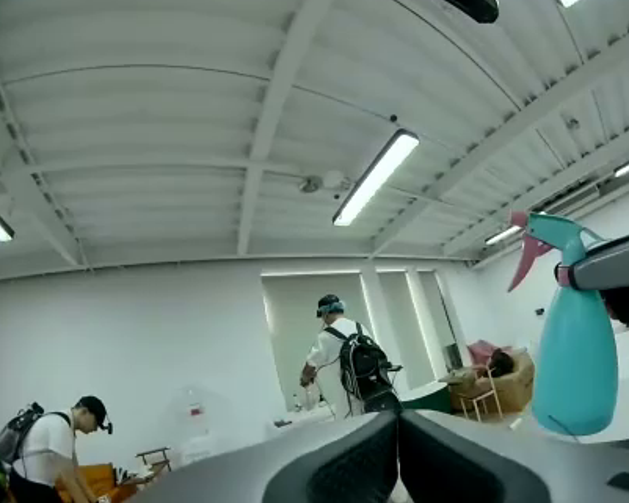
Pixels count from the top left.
depth of the surface at (x=201, y=227)
(in feet) A rough figure will do. Answer: Approx. 8 feet.
What is the distance between the surface at (x=419, y=309) and the surface at (x=345, y=243), measured point to point, in feet? A rough figure will do. Answer: Approx. 6 feet.
What's the camera's distance to the surface at (x=516, y=329), in feet? A rough figure will do. Answer: Approx. 12 feet.
Between the surface at (x=221, y=144) and the surface at (x=217, y=387), what's closest to the camera? Answer: The surface at (x=221, y=144).
Camera distance of the surface at (x=250, y=163), in feet? A rough figure will do. Answer: Approx. 6 feet.
